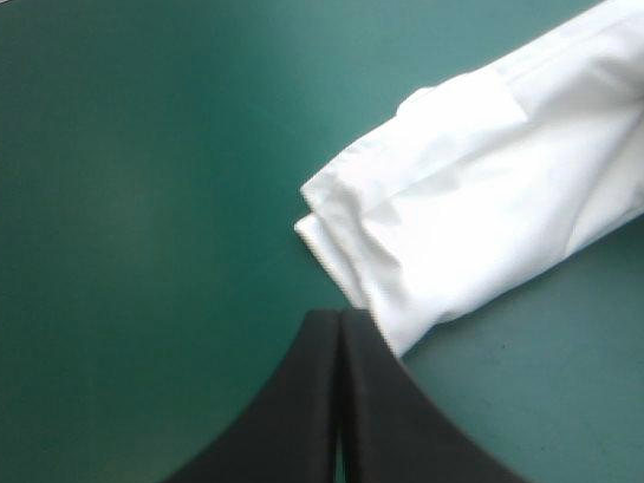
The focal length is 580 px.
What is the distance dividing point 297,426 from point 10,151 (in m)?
0.534

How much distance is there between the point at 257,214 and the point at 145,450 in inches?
7.28

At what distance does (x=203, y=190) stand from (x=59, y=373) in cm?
17.3

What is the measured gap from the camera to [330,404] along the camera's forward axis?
8.8 centimetres

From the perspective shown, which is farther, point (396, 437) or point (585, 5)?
point (585, 5)

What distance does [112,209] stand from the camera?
1.603 feet

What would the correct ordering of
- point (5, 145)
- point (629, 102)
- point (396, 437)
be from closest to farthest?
point (396, 437) → point (629, 102) → point (5, 145)

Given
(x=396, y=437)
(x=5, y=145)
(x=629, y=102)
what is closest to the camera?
(x=396, y=437)

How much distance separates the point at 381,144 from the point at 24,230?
0.305 meters

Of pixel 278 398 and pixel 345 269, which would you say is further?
pixel 345 269

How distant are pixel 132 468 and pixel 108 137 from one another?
0.267 m

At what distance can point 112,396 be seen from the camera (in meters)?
0.443

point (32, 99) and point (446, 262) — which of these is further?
point (32, 99)

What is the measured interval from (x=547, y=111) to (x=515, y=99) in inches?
0.90

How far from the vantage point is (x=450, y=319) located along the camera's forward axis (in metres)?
0.405

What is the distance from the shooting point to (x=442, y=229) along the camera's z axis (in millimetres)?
410

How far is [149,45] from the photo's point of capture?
53.3cm

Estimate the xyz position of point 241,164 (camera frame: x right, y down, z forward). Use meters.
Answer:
(-0.066, -0.063, 0.479)

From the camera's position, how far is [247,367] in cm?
43.0

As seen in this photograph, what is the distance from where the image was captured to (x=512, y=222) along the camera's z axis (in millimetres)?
397

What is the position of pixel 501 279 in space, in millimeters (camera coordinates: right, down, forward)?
(121, 25, 395)

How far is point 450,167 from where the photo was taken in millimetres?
416

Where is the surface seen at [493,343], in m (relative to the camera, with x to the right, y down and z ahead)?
(0.117, 0.069, 0.404)
